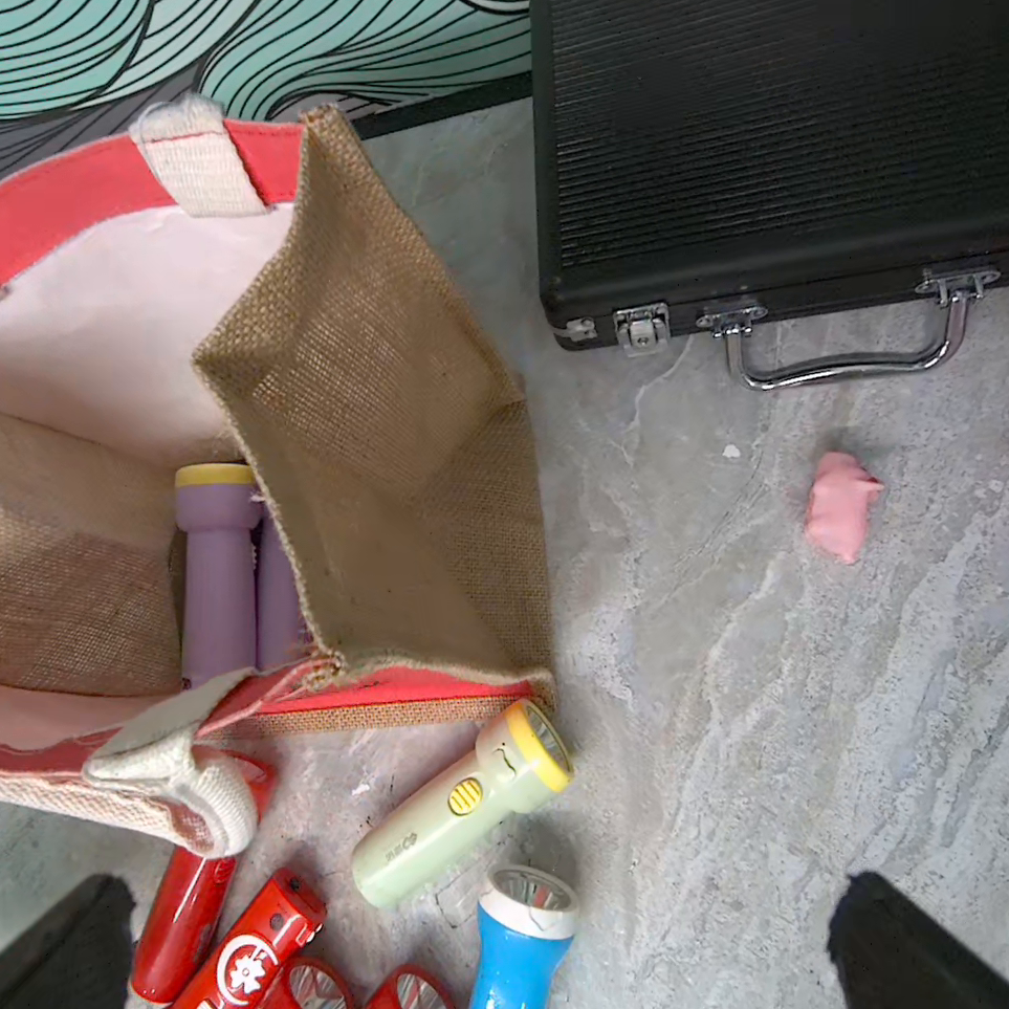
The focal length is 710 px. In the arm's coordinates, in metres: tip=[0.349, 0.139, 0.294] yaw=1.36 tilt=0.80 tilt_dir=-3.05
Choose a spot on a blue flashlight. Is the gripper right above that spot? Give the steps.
Blue flashlight: pixel (528, 902)
Going straight down, the gripper lands at: (631, 790)
Gap right in the image ~ -0.047 m
Gap up in the image ~ -0.045 m
Image right, in the arm's axes = (cos(yaw), sin(yaw)) = (cos(1.36), sin(1.36)) = (0.209, 0.978)
Image up, in the arm's axes = (-sin(yaw), cos(yaw)) = (-0.978, 0.209)
Move = gap right * image right + gap up * image up = -0.047 * (0.209, 0.978) + (-0.045) * (-0.978, 0.209) = (0.034, -0.055) m
Goal = tip + move = (0.349, 0.139) + (0.034, -0.055) = (0.383, 0.084) m
Distance to move = sqrt(0.034**2 + (-0.055)**2) = 0.065 m
Lined up (within 0.02 m)? 0.065 >= 0.02, so no
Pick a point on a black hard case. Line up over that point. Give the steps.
Black hard case: pixel (863, 90)
Going straight down, the gripper lands at: (631, 790)
Gap right in the image ~ 0.137 m
Gap up in the image ~ 0.313 m
Image right, in the arm's axes = (cos(yaw), sin(yaw)) = (cos(1.36), sin(1.36)) = (0.209, 0.978)
Image up, in the arm's axes = (-sin(yaw), cos(yaw)) = (-0.978, 0.209)
Move = gap right * image right + gap up * image up = 0.137 * (0.209, 0.978) + 0.313 * (-0.978, 0.209) = (-0.277, 0.199) m
Goal = tip + move = (0.349, 0.139) + (-0.277, 0.199) = (0.072, 0.338) m
Distance to move = sqrt((-0.277)**2 + 0.199**2) = 0.341 m
Lined up before the move (within 0.02 m)? 0.341 >= 0.02, so no
